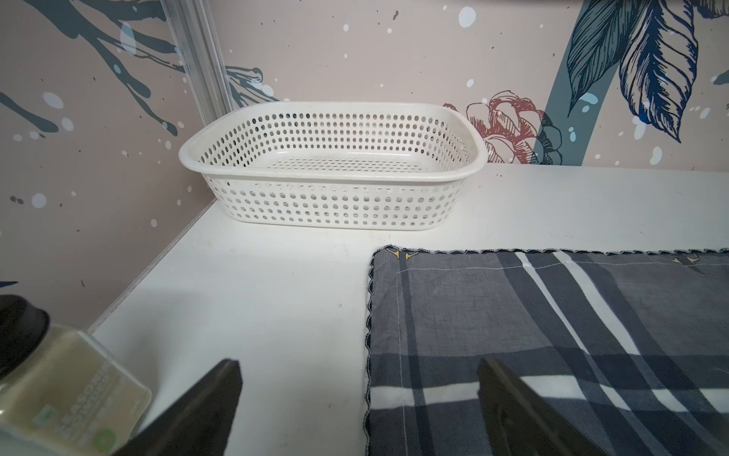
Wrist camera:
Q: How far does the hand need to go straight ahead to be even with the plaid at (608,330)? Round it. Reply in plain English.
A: Counting only the direction the gripper points, the plaid at (608,330) is ahead of the jaw tips by 0.09 meters.
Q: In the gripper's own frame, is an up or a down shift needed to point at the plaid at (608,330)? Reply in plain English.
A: For pointing at the plaid at (608,330), the required vertical shift in the end effector's frame is down.
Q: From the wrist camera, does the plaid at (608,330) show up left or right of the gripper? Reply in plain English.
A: The plaid at (608,330) is positioned to the gripper's right.
